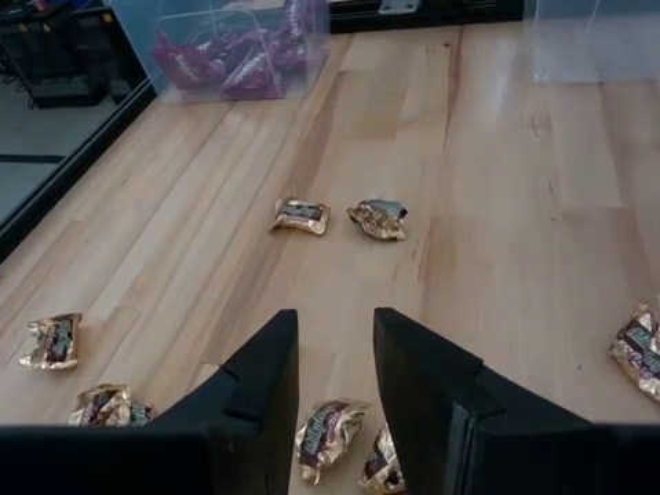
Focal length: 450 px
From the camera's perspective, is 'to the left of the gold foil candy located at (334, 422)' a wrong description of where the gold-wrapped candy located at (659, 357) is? Yes.
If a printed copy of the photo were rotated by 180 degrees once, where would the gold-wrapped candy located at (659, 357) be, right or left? Left.
